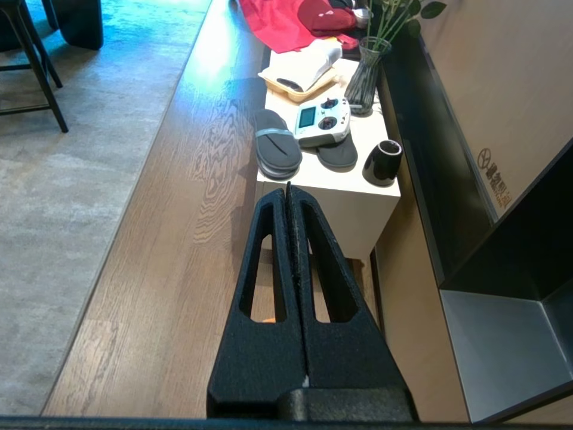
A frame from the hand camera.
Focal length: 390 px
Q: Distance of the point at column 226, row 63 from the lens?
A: about 84 in
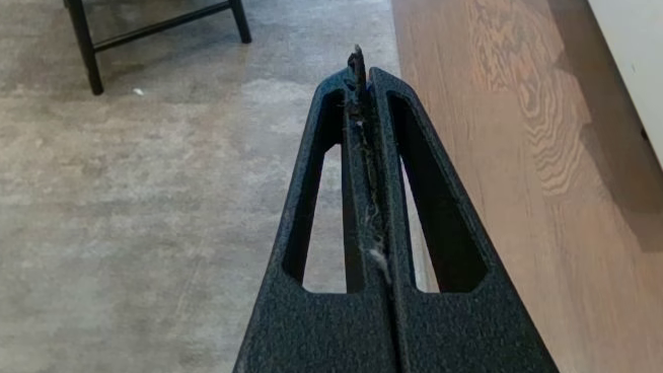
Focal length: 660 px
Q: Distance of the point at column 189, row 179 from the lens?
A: about 56 in
